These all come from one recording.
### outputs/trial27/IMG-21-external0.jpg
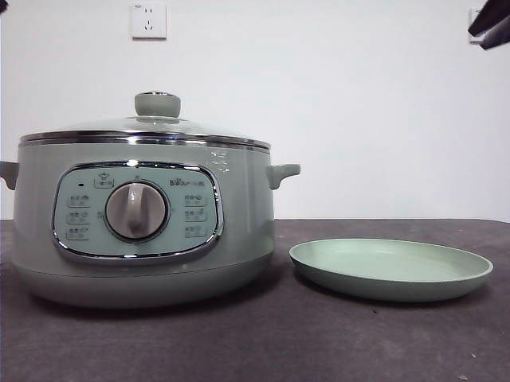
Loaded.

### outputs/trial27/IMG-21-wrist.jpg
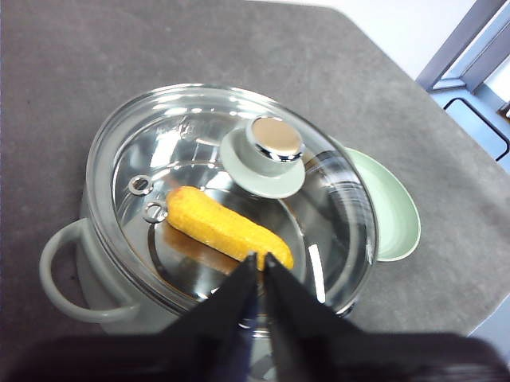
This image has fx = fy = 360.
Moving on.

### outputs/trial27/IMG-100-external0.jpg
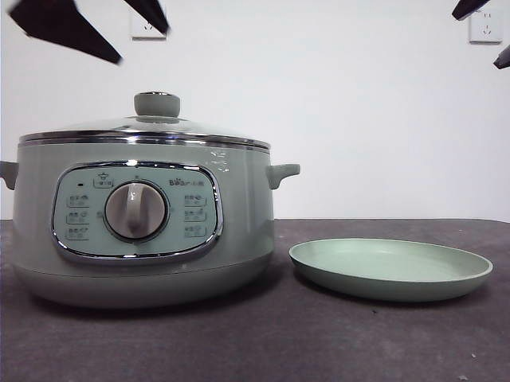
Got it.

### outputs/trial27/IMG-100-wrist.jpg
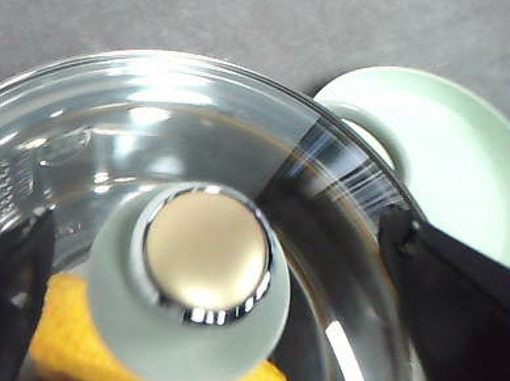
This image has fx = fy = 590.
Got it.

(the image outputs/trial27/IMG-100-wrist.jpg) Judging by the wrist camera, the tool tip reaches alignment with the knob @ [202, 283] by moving down.
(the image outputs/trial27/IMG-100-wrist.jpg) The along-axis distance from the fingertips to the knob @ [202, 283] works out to four centimetres.
